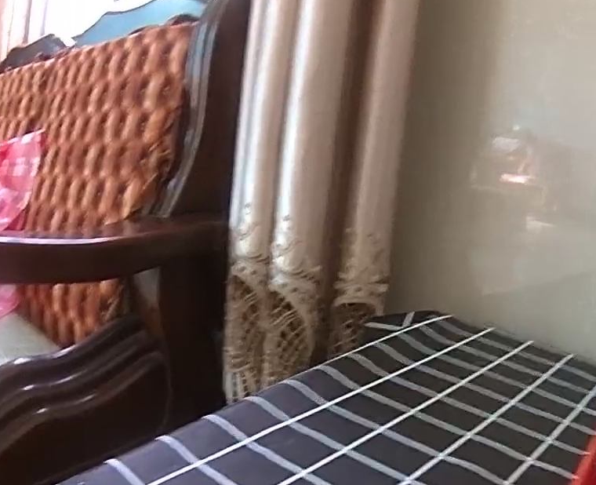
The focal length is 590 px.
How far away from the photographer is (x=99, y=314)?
0.724 meters

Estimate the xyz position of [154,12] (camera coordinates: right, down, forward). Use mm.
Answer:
(-230, -375, 872)

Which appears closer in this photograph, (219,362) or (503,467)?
(503,467)

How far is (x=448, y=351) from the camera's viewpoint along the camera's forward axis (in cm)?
50.8

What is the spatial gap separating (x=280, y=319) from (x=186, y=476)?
32.3cm

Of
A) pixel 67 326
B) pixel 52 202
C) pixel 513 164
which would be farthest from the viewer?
pixel 52 202

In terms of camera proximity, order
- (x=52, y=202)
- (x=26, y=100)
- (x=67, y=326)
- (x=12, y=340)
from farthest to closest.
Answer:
(x=26, y=100) > (x=52, y=202) > (x=67, y=326) > (x=12, y=340)

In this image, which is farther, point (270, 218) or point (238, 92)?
point (238, 92)

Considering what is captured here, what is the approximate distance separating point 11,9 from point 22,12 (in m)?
0.038

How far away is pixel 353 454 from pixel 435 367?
0.537 ft

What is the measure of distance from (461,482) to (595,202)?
36.4cm

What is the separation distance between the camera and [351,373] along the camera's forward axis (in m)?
0.441

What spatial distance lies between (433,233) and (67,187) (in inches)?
21.36

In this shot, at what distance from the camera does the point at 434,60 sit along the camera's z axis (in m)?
0.652

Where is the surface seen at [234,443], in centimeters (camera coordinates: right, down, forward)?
(-3.8, 11.6, 32.8)

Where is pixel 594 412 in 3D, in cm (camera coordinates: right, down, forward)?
(23.2, 12.5, 40.2)

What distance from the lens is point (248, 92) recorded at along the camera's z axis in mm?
633

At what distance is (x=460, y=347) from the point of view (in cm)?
52.4

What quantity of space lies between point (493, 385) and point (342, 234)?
0.245m

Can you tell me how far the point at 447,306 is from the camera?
2.141ft

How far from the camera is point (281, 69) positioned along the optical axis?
0.594 metres

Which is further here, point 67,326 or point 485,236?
point 67,326

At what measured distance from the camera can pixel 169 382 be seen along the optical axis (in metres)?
0.703
